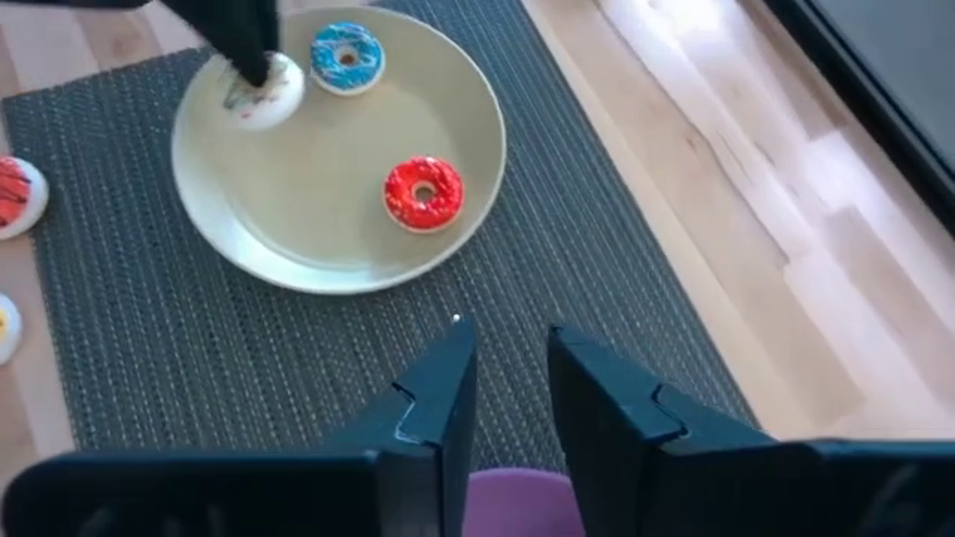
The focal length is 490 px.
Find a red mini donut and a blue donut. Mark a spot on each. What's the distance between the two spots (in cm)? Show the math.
Red mini donut: at (426, 176), depth ≈ 29.7 cm
Blue donut: at (346, 46), depth ≈ 31.9 cm
Difference in the image plane ≈ 10.6 cm
Depth difference = 31.9 − 29.7 = 2.2 cm
Total distance = √(difference in the image plane² + depth difference²) = √(10.6² + 2.2²) = 10.8 cm
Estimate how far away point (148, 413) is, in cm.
26.3
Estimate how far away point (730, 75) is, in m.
0.377
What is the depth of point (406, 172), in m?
0.295
